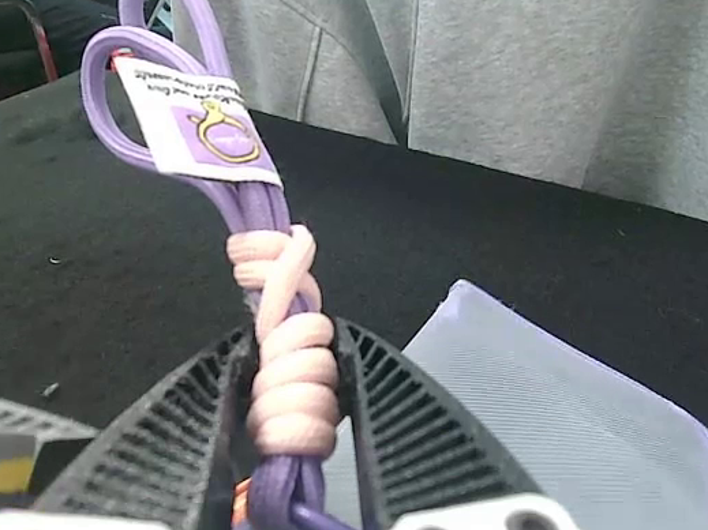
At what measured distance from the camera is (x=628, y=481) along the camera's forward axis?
0.255m

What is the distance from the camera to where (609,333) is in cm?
31.5

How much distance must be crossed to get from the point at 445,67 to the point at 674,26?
150 mm

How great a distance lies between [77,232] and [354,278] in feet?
0.614

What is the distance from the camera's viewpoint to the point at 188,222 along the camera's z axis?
39.9cm

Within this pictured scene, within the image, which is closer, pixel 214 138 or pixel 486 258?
pixel 214 138

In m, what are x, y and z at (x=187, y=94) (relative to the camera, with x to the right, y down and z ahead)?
(-0.036, -0.037, 0.131)

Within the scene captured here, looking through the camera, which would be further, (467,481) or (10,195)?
(10,195)

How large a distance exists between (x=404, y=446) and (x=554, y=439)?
0.198m

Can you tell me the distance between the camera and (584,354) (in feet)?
0.999

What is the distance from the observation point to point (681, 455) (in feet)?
0.862

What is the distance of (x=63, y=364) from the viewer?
310 millimetres

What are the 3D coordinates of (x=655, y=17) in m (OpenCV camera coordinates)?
(0.184, -0.152, 0.380)

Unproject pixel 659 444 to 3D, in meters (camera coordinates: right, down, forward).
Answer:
(0.126, 0.074, 0.267)

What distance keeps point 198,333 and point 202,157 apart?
0.214 m

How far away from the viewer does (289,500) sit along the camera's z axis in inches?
4.36

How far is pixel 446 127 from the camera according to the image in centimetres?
48.4

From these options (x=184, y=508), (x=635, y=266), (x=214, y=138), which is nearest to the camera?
(x=184, y=508)

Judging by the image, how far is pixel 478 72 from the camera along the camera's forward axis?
0.450m

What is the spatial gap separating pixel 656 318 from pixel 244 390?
26.6 cm

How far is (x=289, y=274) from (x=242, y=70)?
479 mm

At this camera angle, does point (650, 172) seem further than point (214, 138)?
Yes

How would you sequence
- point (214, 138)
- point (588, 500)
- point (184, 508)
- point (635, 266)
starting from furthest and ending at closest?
point (635, 266), point (588, 500), point (214, 138), point (184, 508)
